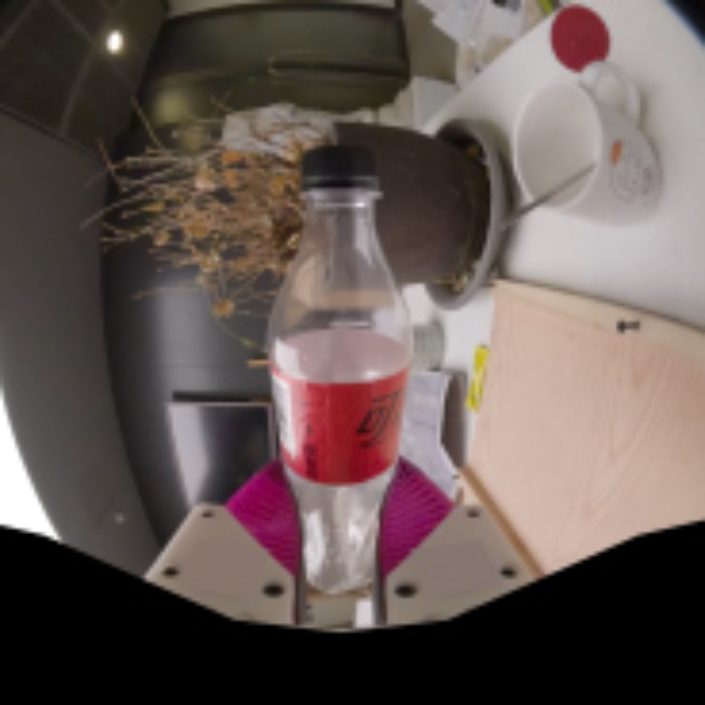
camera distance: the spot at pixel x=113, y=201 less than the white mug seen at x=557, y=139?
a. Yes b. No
b. No
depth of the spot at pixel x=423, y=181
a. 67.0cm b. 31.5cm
b. 31.5cm
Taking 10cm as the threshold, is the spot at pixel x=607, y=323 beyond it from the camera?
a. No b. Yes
b. Yes
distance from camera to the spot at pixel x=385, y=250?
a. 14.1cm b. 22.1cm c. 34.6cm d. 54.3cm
c. 34.6cm
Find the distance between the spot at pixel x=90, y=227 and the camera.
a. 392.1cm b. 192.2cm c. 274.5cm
b. 192.2cm
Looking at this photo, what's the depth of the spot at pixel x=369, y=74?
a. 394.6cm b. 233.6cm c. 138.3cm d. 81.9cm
b. 233.6cm
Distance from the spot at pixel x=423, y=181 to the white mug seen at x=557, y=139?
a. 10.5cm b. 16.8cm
b. 16.8cm
